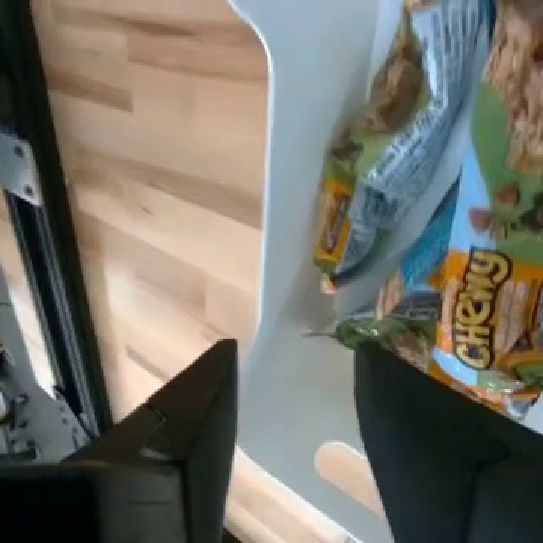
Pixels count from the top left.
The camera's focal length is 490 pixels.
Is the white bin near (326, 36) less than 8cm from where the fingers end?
no
